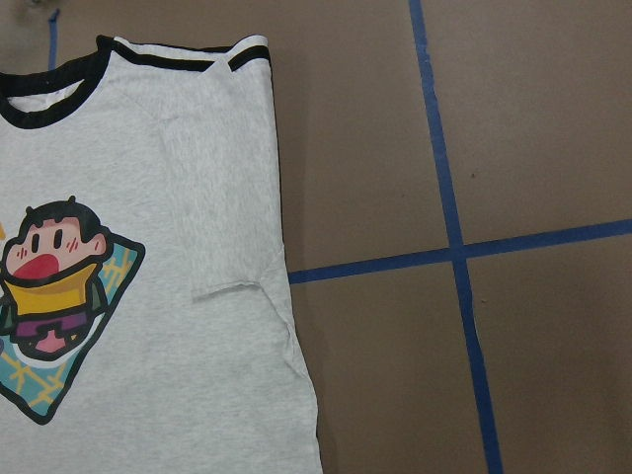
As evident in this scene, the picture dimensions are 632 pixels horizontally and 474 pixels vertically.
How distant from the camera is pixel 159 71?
0.47 m

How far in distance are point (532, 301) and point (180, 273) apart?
0.29 metres

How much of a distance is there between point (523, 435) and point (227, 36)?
43.0 centimetres

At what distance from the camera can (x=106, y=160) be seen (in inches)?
18.24

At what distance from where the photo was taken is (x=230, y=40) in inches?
17.82

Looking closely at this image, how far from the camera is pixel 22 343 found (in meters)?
0.44

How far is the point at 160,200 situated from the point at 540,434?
0.36 meters

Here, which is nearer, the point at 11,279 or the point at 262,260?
the point at 262,260

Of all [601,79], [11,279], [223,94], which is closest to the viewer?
[601,79]

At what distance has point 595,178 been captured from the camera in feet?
1.07

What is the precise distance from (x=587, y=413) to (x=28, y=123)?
0.59m

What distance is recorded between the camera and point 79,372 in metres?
0.41

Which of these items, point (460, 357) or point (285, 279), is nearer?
point (460, 357)

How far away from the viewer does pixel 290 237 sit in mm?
386

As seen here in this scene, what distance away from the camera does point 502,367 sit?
1.041ft

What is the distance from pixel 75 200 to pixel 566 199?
1.460 feet

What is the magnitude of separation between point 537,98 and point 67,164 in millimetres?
449

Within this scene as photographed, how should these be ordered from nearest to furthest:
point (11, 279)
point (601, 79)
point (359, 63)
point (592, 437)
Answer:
point (592, 437)
point (601, 79)
point (359, 63)
point (11, 279)

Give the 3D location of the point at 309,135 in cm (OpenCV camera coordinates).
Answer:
(-0.7, -8.8, 40.2)

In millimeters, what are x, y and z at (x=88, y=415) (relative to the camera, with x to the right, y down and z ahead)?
(-202, 159, 403)

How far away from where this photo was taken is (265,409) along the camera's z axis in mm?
358

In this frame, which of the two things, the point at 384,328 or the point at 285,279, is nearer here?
the point at 384,328

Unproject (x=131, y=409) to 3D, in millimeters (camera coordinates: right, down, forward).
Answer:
(-159, 149, 392)
